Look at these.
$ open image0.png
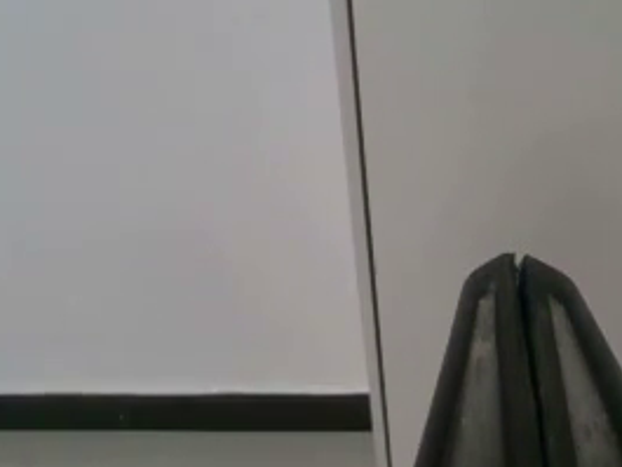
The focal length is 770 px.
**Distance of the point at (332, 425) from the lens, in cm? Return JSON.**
{"estimate_cm": 96.0}

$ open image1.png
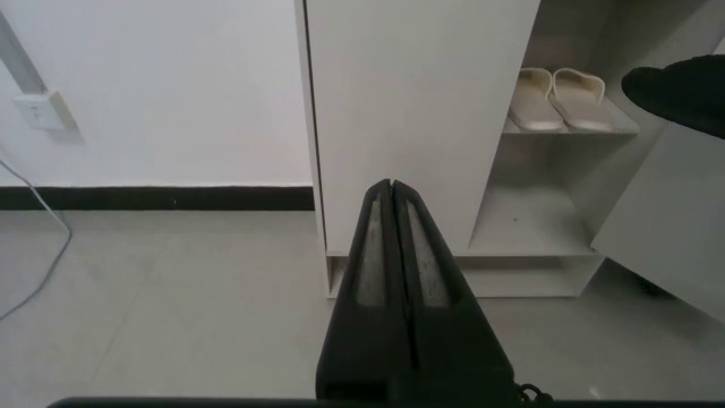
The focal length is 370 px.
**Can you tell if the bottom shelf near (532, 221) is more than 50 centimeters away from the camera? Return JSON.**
{"estimate": true}

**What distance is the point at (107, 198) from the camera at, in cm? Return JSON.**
{"estimate_cm": 81.7}

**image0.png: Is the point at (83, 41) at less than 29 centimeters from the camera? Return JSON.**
{"estimate": false}

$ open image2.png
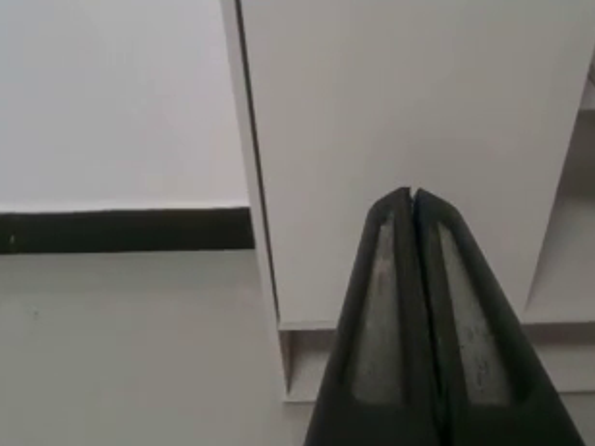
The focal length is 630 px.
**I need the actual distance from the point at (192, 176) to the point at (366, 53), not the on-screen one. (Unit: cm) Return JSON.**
{"estimate_cm": 41.9}

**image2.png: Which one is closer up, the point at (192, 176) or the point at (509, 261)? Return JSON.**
{"estimate": "point at (509, 261)"}

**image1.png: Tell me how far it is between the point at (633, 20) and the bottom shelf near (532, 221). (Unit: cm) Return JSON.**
{"estimate_cm": 32.7}

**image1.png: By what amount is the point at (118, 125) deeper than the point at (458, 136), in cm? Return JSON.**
{"estimate_cm": 26.2}

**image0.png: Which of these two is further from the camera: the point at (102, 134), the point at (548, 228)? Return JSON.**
{"estimate": "point at (102, 134)"}

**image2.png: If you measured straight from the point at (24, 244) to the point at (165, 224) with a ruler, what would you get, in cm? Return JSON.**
{"estimate_cm": 18.5}

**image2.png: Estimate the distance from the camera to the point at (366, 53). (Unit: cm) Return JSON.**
{"estimate_cm": 39.0}

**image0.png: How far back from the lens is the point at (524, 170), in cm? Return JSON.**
{"estimate_cm": 42.6}

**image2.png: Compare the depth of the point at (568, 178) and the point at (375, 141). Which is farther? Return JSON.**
{"estimate": "point at (568, 178)"}

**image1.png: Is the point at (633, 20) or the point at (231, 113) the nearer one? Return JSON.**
{"estimate": "point at (633, 20)"}

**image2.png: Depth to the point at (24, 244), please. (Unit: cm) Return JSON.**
{"estimate_cm": 84.1}

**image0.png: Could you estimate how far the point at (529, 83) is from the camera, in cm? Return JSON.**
{"estimate_cm": 39.5}

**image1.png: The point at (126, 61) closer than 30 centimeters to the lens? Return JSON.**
{"estimate": false}

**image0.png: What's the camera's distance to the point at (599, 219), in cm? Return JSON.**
{"estimate_cm": 44.1}

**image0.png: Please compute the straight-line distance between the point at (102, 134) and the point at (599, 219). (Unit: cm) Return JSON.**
{"estimate_cm": 48.7}

